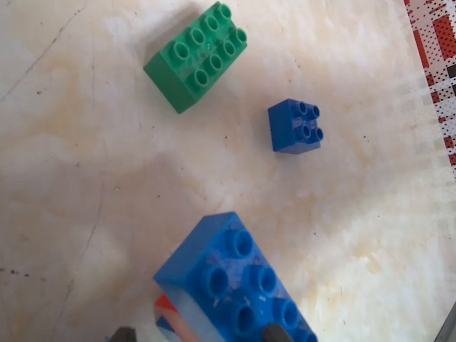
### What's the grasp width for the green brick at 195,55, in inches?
Maybe 1.2 inches.

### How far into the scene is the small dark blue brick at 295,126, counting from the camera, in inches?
Somewhere near 8.2 inches.

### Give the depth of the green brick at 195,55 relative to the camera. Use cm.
It's 16.3 centimetres away.

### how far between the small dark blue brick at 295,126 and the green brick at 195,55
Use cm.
Straight line: 8.8 centimetres.

